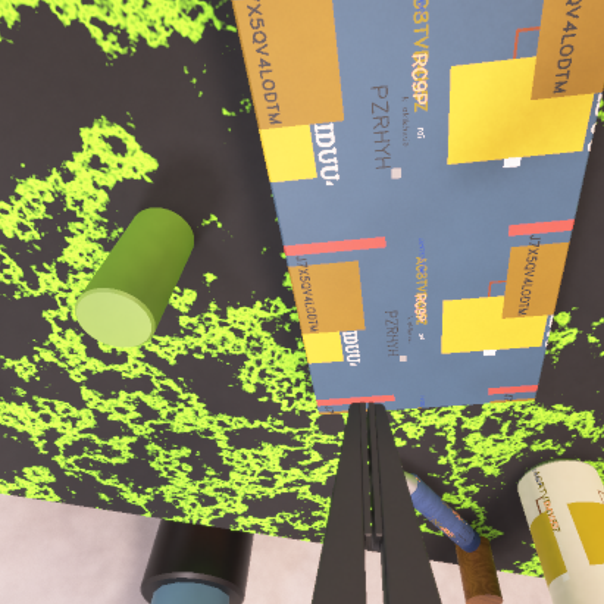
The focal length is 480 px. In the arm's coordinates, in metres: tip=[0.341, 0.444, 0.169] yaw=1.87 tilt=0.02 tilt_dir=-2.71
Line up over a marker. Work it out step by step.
Marker: at (441, 515)
Spot straight below the gripper: (358, 253)
Offset right in the picture ≈ 0.072 m
Offset up in the picture ≈ -0.221 m
Picture right, in the arm's axes = (cos(yaw), sin(yaw)) = (cos(1.87), sin(1.87)) = (-0.295, 0.956)
Picture up, in the arm's axes = (-sin(yaw), cos(yaw)) = (-0.956, -0.295)
Move = offset right × picture right + offset up × picture up = 0.072 × (-0.295, 0.956) + (-0.221) × (-0.956, -0.295) = (0.190, 0.134) m
Target = tip + move = (0.341, 0.444) + (0.190, 0.134) = (0.531, 0.578) m
Distance to move = √(0.190² + 0.134²) = 0.232 m
Lined up to begin with (within 0.02 m)? 0.232 ≥ 0.02, so no
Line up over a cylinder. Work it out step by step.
Cylinder: at (135, 279)
Spot straight below the gripper: (358, 253)
Offset right in the picture ≈ -0.079 m
Offset up in the picture ≈ -0.002 m
Picture right, in the arm's axes = (cos(yaw), sin(yaw)) = (cos(1.87), sin(1.87)) = (-0.295, 0.956)
Picture up, in the arm's axes = (-sin(yaw), cos(yaw)) = (-0.956, -0.295)
Move = offset right × picture right + offset up × picture up = -0.079 × (-0.295, 0.956) + (-0.002) × (-0.956, -0.295) = (0.025, -0.075) m
Target = tip + move = (0.341, 0.444) + (0.025, -0.075) = (0.366, 0.369) m
Distance to move = √(0.025² + (-0.075)²) = 0.079 m
Lined up to begin with (within 0.02 m)? 0.079 ≥ 0.02, so no
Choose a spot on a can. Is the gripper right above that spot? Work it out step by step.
Can: at (592, 572)
Spot straight below the gripper: (358, 253)
Offset right in the picture ≈ 0.138 m
Offset up in the picture ≈ -0.171 m
Picture right, in the arm's axes = (cos(yaw), sin(yaw)) = (cos(1.87), sin(1.87)) = (-0.295, 0.956)
Picture up, in the arm's axes = (-sin(yaw), cos(yaw)) = (-0.956, -0.295)
Move = offset right × picture right + offset up × picture up = 0.138 × (-0.295, 0.956) + (-0.171) × (-0.956, -0.295) = (0.123, 0.182) m
Target = tip + move = (0.341, 0.444) + (0.123, 0.182) = (0.464, 0.626) m
Distance to move = √(0.123² + 0.182²) = 0.220 m
Lined up (within 0.02 m)? 0.220 ≥ 0.02, so no
